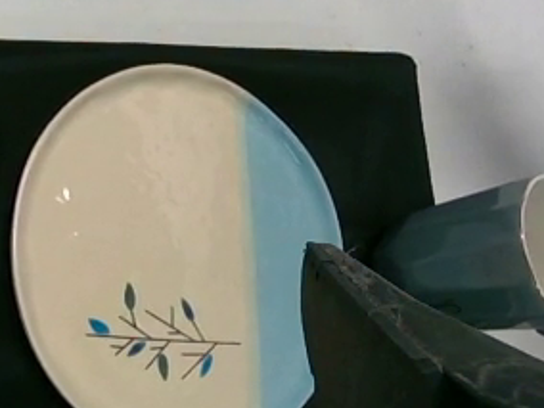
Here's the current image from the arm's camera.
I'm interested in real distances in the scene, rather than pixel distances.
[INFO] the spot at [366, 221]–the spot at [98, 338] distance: 0.206 m
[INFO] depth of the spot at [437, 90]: 0.600 m
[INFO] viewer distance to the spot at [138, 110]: 0.403 m
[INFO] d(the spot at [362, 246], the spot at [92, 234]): 0.191 m
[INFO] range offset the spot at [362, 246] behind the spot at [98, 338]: 0.132 m
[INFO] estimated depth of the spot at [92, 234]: 0.369 m
